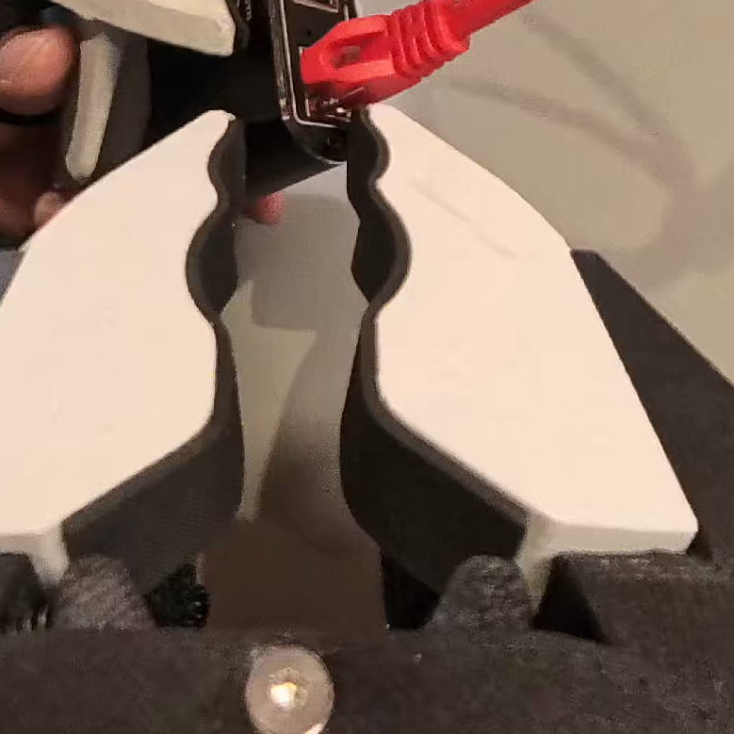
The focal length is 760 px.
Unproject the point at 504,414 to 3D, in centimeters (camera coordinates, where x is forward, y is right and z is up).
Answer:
(7.9, 1.3, -0.3)

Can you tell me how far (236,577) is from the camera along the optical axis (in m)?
0.195

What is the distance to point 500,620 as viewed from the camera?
6.5cm

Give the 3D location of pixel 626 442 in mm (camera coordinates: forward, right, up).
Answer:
(77, 24, -6)

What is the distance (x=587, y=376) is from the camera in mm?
82

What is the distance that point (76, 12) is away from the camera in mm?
154

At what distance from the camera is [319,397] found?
21.1 centimetres

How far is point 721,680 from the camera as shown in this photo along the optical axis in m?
0.064

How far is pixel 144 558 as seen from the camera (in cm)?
7.6

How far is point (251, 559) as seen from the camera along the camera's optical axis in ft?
0.644

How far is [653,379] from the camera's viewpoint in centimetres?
8.3
